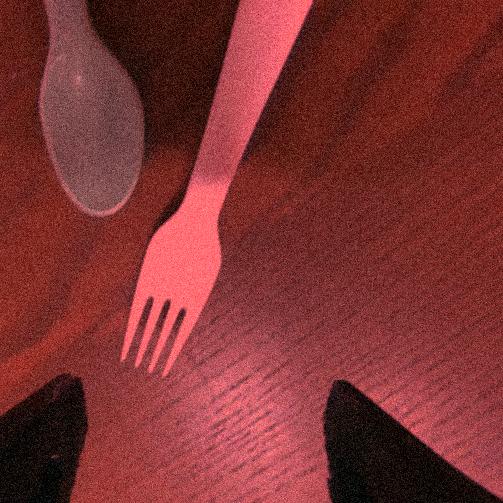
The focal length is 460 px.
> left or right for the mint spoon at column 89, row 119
left
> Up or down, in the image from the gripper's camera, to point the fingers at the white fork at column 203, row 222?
up
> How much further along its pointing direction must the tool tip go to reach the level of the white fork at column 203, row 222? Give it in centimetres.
7.3
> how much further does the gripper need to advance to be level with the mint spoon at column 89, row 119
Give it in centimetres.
7.3
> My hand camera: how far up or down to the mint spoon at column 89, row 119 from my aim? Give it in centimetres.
4.9 up
